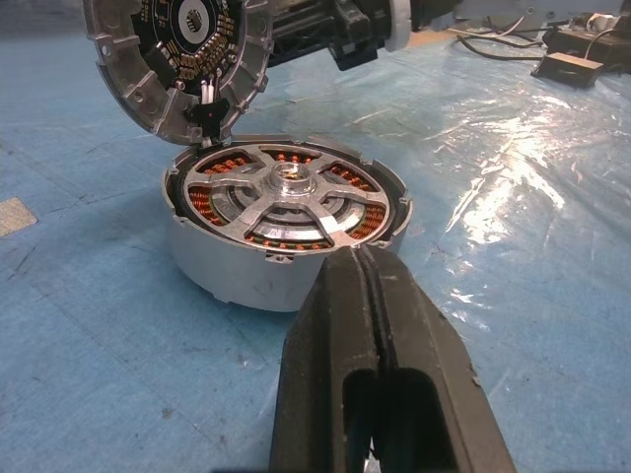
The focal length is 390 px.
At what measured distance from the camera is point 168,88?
145 mm

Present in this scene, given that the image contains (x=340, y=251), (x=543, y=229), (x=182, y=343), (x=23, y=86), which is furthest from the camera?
(x=23, y=86)

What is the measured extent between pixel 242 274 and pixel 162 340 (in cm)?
3.4

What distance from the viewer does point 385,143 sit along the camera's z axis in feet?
0.934

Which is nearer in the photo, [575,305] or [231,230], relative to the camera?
[231,230]

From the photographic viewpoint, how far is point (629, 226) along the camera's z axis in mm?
233

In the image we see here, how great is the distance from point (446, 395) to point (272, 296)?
0.240ft

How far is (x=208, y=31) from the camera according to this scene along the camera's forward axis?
155 mm

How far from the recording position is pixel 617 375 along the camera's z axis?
0.137m

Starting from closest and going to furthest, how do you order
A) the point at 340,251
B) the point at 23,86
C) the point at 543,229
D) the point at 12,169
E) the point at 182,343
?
the point at 340,251
the point at 182,343
the point at 12,169
the point at 543,229
the point at 23,86

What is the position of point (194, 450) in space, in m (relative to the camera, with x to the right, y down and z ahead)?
(-0.031, 0.054, 0.098)

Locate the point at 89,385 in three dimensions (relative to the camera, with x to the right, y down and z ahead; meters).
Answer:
(-0.064, 0.042, 0.107)

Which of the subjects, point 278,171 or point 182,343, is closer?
point 182,343

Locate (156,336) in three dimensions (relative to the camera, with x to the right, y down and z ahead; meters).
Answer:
(-0.051, 0.032, 0.124)

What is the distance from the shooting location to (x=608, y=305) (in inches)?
6.65

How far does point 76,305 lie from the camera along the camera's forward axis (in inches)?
5.07

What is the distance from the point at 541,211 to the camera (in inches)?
9.11

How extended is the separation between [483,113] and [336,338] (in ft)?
1.259

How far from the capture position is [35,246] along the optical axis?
14.8cm

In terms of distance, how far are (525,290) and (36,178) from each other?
0.768ft

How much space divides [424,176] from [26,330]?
215 millimetres

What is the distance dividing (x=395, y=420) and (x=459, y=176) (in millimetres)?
219

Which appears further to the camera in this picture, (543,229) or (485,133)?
(485,133)
